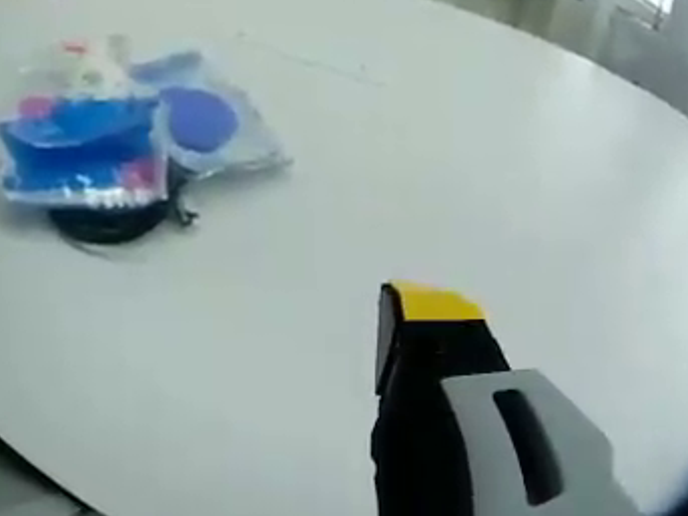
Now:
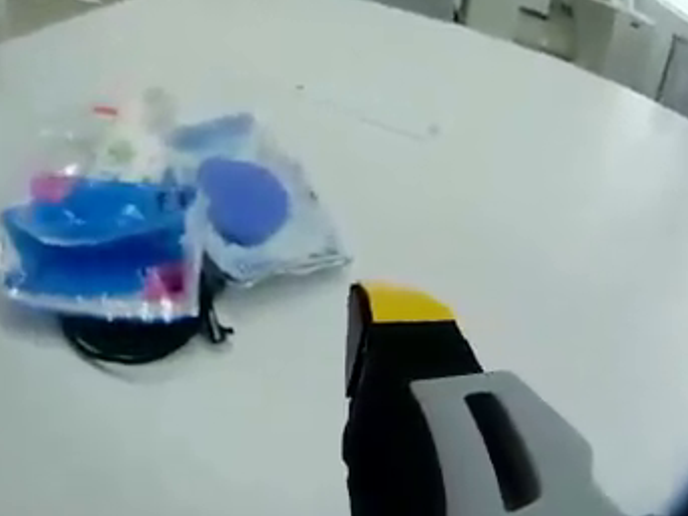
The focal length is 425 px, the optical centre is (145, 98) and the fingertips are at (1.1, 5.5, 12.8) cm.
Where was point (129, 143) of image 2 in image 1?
[98, 71]
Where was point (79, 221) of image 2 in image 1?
[63, 130]
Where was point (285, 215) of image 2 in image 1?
[234, 129]
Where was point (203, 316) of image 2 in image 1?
[172, 202]
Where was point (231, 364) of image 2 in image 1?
[198, 242]
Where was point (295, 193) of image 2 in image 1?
[242, 113]
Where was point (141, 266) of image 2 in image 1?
[117, 162]
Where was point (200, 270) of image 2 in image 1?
[166, 164]
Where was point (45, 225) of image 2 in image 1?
[35, 133]
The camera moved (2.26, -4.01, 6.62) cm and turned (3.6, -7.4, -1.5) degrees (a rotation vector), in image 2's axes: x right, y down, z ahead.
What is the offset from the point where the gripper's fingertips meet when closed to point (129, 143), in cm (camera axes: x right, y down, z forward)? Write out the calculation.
Same point in image 1: (98, 71)
Lens distortion: small
Without the rotation = (98, 71) rotated by (-3.6, 7.4, 1.5) degrees = (154, 97)
Shift in y = 97 - 143 = -46 px
Pixels from centre = 97 - 98 = -1 px
Depth = (focal length · move down - pixels from centre · move ahead) / shift = (425 · (-4.01) - (-1) · 6.62) / (-46) = (-1704.25 - (-6.62)) / (-46) = -1697.63 / (-46) = 36.9 cm
Right of the camera = (x - centre x) · depth / focal length = (129 - 145) · 36.9 / 425 = -1.4 cm
Down from the camera = (y - centre y) · depth / focal length = (143 - 98) · 36.9 / 425 = 3.9 cm
Offset = (right, down, depth) - fingertips = (-1.4, 3.9, 36.9) - (1.1, 5.5, 12.8) = (-2.5, -1.6, 24.1) cm
Would closing now pinch that exact spot? no
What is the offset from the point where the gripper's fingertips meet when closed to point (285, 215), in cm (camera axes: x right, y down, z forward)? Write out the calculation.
Same point in image 1: (234, 129)
Lens distortion: too large to triangulate
Depth ≈ 33.7 cm
Right of the camera ≈ 11.9 cm
Down from the camera ≈ 10.0 cm
Offset = (right, down, depth) - fingertips = (11.9, 10.0, 33.7) - (1.1, 5.5, 12.8) = (10.8, 4.5, 20.9) cm
Would closing now pinch that exact spot? no
